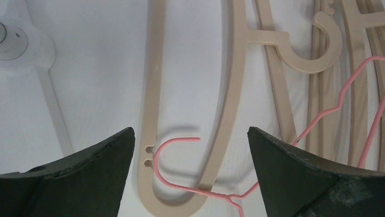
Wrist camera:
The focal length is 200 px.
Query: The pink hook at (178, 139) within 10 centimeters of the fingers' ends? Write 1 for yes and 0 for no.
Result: 1
